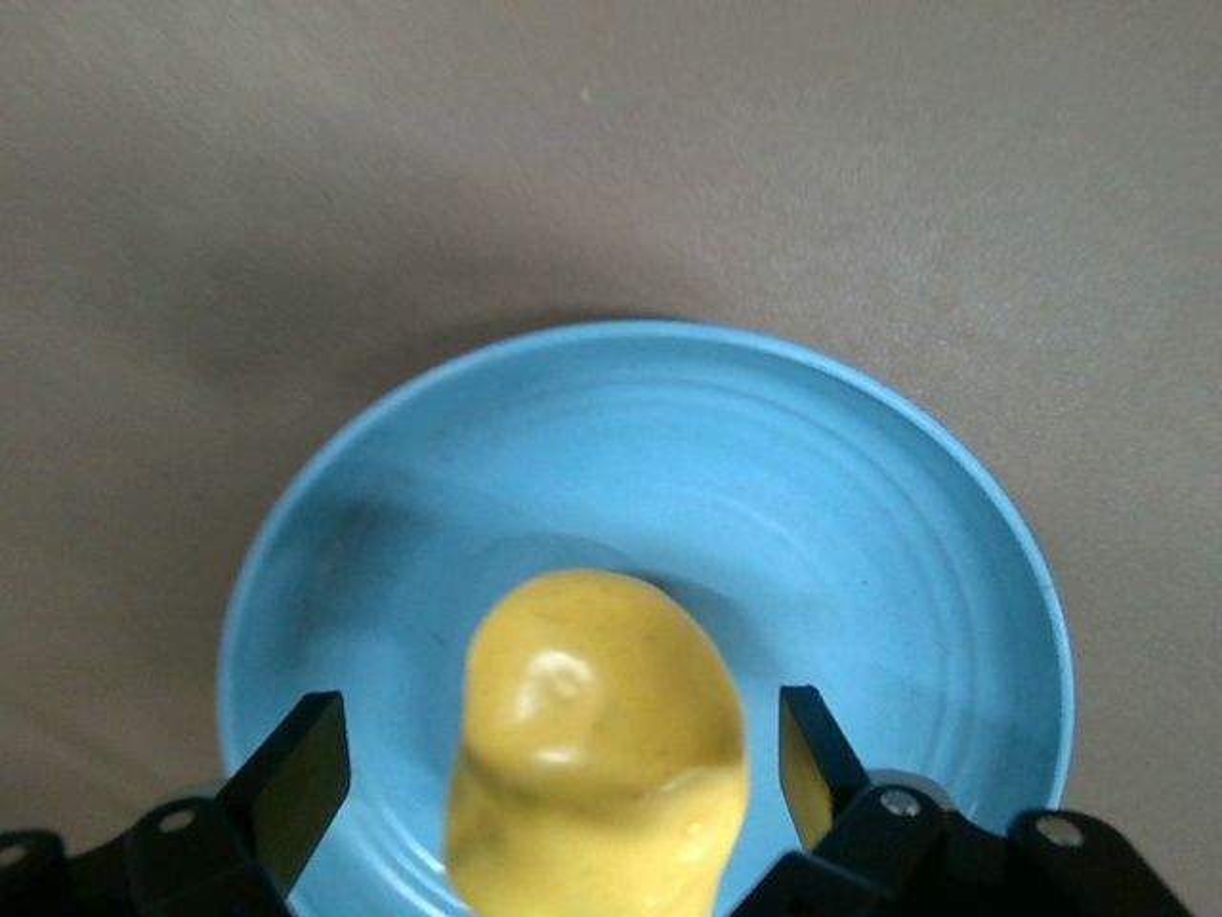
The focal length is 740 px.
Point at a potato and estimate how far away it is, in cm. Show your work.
Pixel: (594, 734)
Edge pixels: (461, 743), (745, 743)
Size in pixels = 745 - 461 = 284 px
True size ≈ 5.7 cm
Distance from the camera = focal length × true size / size in pixels = 740 × 5.7 / 284 = 14.9 cm
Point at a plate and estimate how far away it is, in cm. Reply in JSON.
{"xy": [823, 518], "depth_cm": 17.5}
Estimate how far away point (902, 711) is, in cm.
18.4
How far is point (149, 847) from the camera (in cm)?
9.8
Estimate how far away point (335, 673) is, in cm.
18.3
